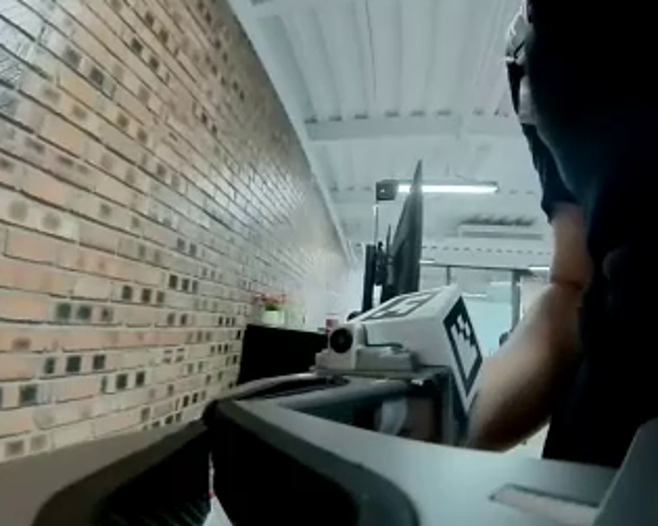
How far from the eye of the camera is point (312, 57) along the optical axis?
86.90 inches

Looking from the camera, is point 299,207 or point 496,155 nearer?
point 299,207

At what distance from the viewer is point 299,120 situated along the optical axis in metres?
2.48

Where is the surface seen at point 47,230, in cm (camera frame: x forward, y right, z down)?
(45.1, -54.2, -6.4)

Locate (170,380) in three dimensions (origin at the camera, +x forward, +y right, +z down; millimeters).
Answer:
(927, -506, 409)

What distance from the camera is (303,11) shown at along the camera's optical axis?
1.77 m

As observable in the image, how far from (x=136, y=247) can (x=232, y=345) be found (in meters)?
0.84

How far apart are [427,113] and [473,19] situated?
1173mm

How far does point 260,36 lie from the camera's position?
1.50 meters

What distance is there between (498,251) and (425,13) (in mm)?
4584

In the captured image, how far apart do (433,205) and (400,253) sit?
4.03 m

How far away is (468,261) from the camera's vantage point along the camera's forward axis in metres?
5.65

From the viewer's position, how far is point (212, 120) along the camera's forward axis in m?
1.10

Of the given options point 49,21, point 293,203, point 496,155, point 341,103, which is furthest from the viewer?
point 496,155

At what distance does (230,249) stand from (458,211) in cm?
478.4

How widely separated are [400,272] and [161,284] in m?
0.93

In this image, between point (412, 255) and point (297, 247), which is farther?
point (297, 247)

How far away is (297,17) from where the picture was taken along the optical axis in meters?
1.81

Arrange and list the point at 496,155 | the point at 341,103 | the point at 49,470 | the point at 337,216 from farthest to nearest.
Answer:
1. the point at 337,216
2. the point at 496,155
3. the point at 341,103
4. the point at 49,470

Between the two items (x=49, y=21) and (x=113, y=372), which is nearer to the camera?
(x=49, y=21)

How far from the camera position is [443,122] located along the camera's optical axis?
305.7 cm

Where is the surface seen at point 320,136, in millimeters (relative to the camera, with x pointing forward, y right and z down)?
(3120, -39, -1267)

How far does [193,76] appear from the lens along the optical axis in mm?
949
